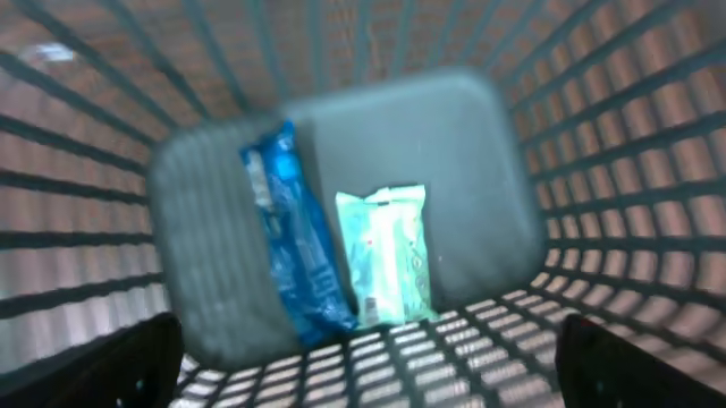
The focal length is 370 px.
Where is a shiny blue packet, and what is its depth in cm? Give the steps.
Location: (288, 237)
Edge pixels: (265, 137), (326, 338)
Span in pixels = √((326 − 265)² + (338 − 137)²) = 210 px
Actual span ≈ 19.1 cm
Depth = focal length × actual span ÷ span in pixels = 370 × 19.1 ÷ 210 = 33.7 cm
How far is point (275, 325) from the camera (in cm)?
33.9
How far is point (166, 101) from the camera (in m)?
0.30
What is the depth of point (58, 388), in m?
0.06
